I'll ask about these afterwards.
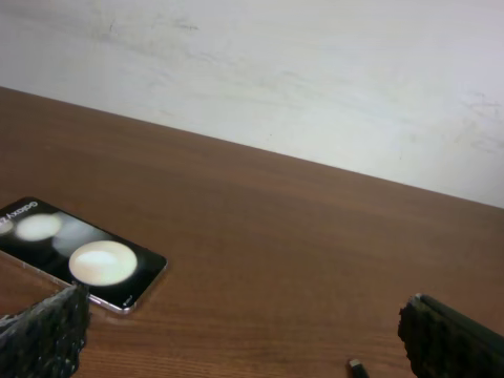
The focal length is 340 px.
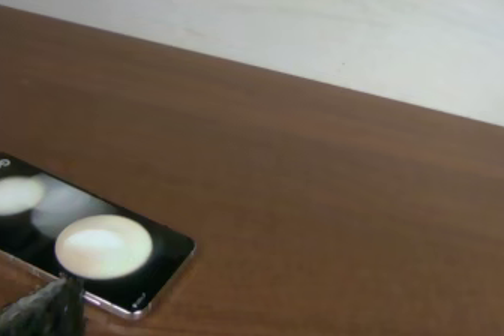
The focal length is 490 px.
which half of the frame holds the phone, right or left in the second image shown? left
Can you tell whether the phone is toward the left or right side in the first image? left
